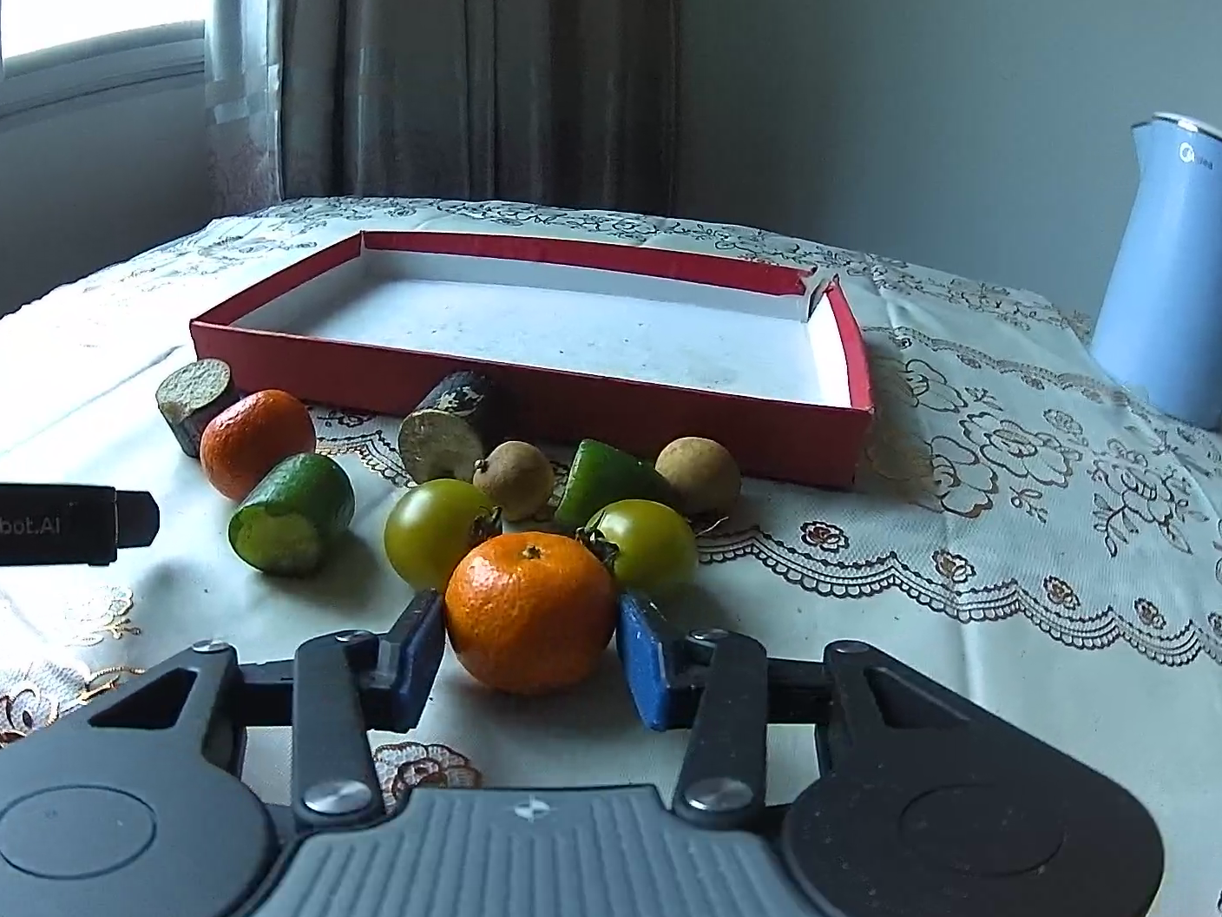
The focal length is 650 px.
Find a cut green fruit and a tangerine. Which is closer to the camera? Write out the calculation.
Cut green fruit: pixel (286, 528), depth ≈ 18.4 cm
Tangerine: pixel (533, 602), depth ≈ 12.5 cm
Comparison: 12.5 < 18.4
Closer: tangerine
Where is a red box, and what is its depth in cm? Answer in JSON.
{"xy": [745, 355], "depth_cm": 33.7}
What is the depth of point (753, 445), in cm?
23.3
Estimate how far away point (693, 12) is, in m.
1.077
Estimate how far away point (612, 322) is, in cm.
37.0
